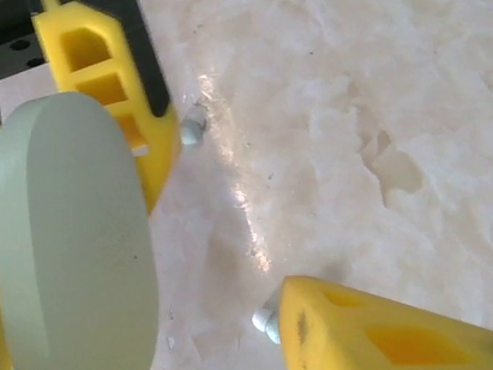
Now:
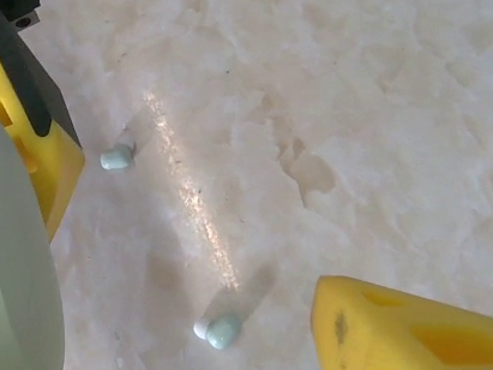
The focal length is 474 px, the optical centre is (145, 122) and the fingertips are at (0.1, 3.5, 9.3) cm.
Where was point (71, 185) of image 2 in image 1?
[170, 167]
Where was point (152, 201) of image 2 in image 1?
[219, 182]
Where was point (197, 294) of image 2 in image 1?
[259, 284]
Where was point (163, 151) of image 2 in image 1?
[235, 132]
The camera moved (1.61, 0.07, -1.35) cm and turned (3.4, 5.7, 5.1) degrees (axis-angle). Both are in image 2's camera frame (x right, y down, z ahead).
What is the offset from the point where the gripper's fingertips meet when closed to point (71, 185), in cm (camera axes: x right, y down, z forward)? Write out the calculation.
Same point in image 1: (170, 167)
Lens distortion: small
Corrected for the turn = (170, 167) rotated by (-3.4, -5.7, -5.1) degrees = (128, 195)
Shift in x = 128 − 71 = 57 px
Pixels from centre = 128 − 145 = -17 px
Depth = (focal length × move right − pixels from centre × move ahead) ÷ shift = (474 × 1.61 − (-17) × (-1.35)) ÷ 57 = (763.14 − 22.95) ÷ 57 = 740.19 ÷ 57 = 13.0 cm
Right of the camera = (x − centre x) × depth ÷ focal length = (71 − 145) × 13.0 ÷ 474 = -2.0 cm
Down from the camera = (y − centre y) × depth ÷ focal length = (185 − 122) × 13.0 ÷ 474 = 1.7 cm
From the fingertips = (right, down, depth) − fingertips = (-2.0, 1.7, 13.0) − (0.1, 3.5, 9.3) = (-2.1, -1.8, 3.7) cm
Between the fingers? no
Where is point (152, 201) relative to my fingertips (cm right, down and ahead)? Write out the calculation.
Same point in image 1: (219, 182)
Lens distortion: small
Corrected for the turn = (219, 182) rotated by (-3.4, -5.7, -5.1) degrees = (178, 205)
Shift in x = 178 − 152 = 26 px
Pixels from centre = 178 − 145 = 33 px
Depth = (focal length × move right − pixels from centre × move ahead) ÷ shift = (474 × 1.61 − 33 × (-1.35)) ÷ 26 = (763.14 − (-44.55)) ÷ 26 = 807.69 ÷ 26 = 31.1 cm
Right of the camera = (x − centre x) × depth ÷ focal length = (152 − 145) × 31.1 ÷ 474 = 0.5 cm
Down from the camera = (y − centre y) × depth ÷ focal length = (201 − 122) × 31.1 ÷ 474 = 5.2 cm
From the fingertips = (right, down, depth) − fingertips = (0.5, 5.2, 31.1) − (0.1, 3.5, 9.3) = (0.4, 1.7, 21.8) cm
Between the fingers? no
